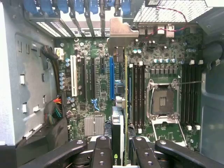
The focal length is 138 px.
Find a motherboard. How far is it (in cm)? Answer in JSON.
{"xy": [94, 87], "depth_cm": 29.9}
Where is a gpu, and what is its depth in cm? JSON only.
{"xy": [118, 133], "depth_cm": 12.3}
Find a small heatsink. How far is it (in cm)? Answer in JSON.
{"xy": [94, 126], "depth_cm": 31.0}
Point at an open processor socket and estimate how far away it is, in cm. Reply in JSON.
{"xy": [163, 101], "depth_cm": 31.6}
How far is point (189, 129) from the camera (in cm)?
30.6
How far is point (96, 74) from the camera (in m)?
0.304
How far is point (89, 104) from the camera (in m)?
0.309
